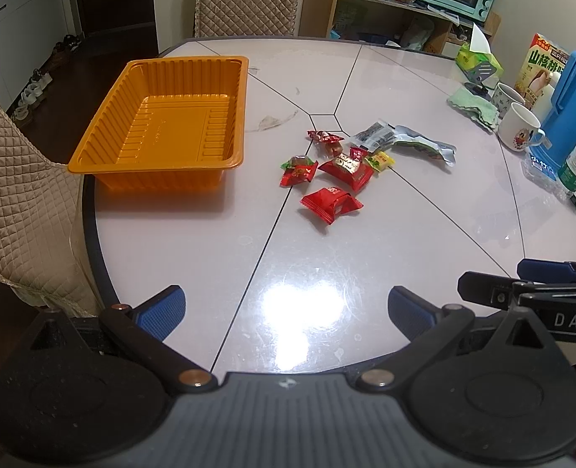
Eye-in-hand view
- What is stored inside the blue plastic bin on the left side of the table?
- The bin on the left is orange rather than blue, and it is empty.
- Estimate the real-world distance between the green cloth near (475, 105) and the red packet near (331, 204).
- Approx. 49.6 centimeters.
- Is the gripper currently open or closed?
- It is open.
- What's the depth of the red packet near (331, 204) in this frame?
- Approx. 35.6 centimeters.
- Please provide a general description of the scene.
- A white table with dark seam lines holds a scattered group of small, shiny packets near its centre and an empty plastic container at the left. Mugs, a tissue pack and other household items stand along the right side. Black gripper parts are visible in the foreground, and quilted brown seating appears at the left and at the top.
